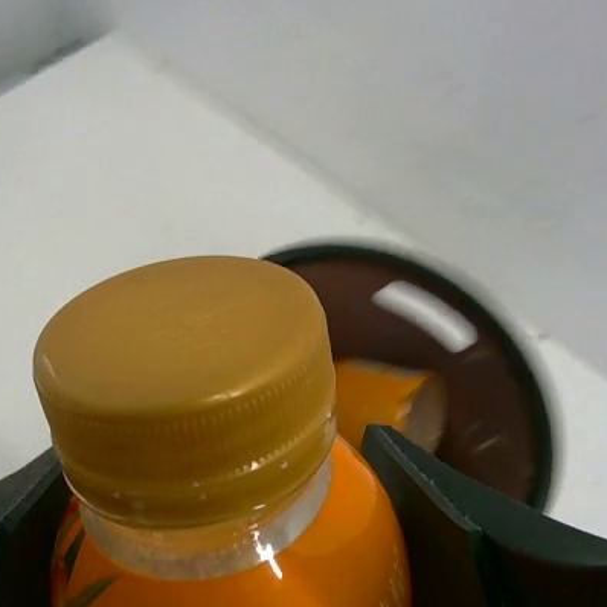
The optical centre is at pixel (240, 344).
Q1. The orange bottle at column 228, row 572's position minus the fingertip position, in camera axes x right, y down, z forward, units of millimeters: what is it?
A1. (0, 7, -68)

